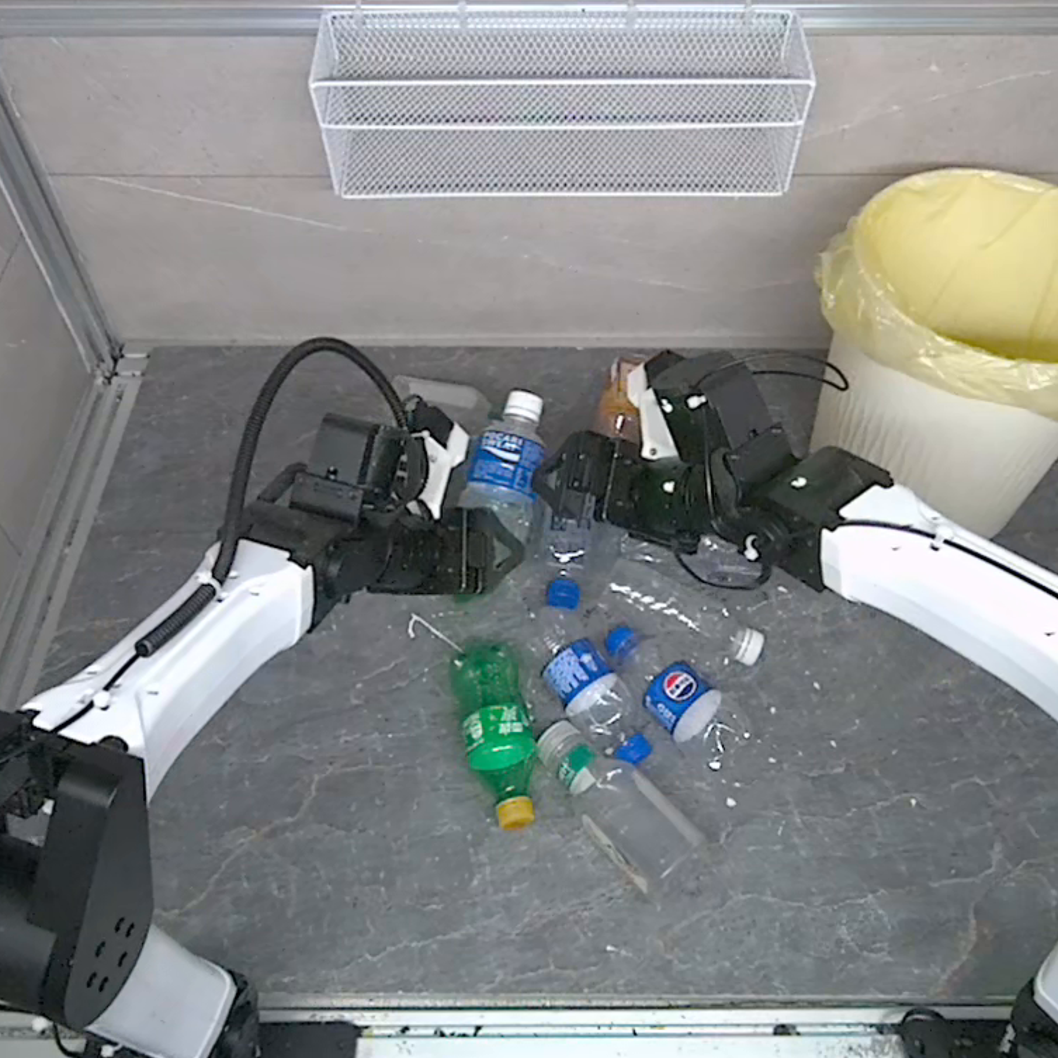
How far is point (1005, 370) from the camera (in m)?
0.808
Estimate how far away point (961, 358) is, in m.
0.818
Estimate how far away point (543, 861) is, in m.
0.853
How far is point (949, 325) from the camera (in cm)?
109.8
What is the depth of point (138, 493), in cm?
110.4
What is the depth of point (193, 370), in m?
1.220
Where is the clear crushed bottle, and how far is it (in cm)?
(680, 614), 94.7 cm
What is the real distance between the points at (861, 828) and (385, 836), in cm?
40.5
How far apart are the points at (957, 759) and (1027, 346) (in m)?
0.423
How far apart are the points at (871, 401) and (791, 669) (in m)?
0.263
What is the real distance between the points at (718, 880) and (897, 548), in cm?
40.9
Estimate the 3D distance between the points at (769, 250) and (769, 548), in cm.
60.9
